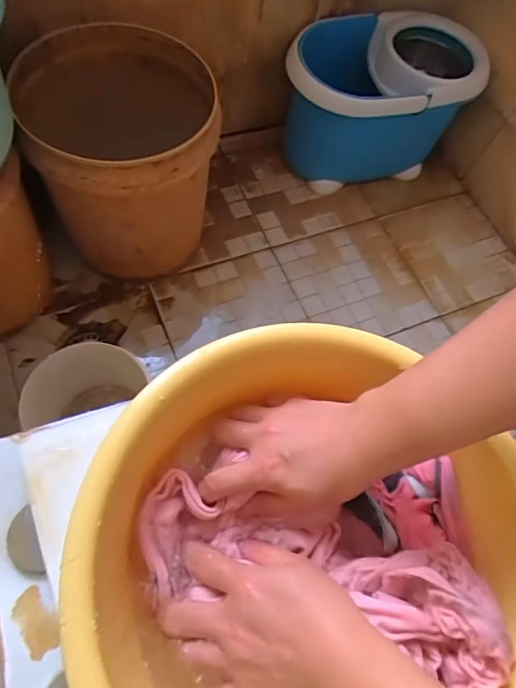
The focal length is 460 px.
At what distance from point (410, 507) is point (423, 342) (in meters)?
0.73

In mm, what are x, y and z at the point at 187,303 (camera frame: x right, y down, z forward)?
(-151, -87, 992)

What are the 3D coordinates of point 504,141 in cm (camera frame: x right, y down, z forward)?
(59.0, -48.5, 111.8)

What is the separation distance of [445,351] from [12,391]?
2.769 ft

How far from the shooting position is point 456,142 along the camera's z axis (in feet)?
3.88

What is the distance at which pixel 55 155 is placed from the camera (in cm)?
66.7

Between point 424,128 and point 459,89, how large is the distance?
0.10 metres

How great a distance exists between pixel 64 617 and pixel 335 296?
0.89 metres

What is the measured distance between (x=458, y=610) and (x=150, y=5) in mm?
1013

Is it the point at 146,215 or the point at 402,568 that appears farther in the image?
the point at 146,215

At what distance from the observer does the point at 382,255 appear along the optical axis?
114.1 centimetres

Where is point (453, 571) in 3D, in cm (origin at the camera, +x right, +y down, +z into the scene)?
(14.8, 17.2, 35.7)

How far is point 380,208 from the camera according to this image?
3.910ft

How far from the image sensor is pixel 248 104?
1.12 metres

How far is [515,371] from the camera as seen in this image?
0.28m

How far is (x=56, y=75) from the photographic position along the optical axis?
79.8 cm

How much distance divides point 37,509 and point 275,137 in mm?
1075

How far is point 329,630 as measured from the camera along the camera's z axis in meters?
0.29

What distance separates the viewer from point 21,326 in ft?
2.94

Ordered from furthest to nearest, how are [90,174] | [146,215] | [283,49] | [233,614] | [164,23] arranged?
[283,49] → [164,23] → [146,215] → [90,174] → [233,614]

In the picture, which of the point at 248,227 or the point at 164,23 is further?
the point at 248,227

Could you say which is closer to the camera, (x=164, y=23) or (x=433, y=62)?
(x=164, y=23)

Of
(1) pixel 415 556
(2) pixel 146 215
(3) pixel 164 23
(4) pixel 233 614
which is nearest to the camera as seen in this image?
(4) pixel 233 614
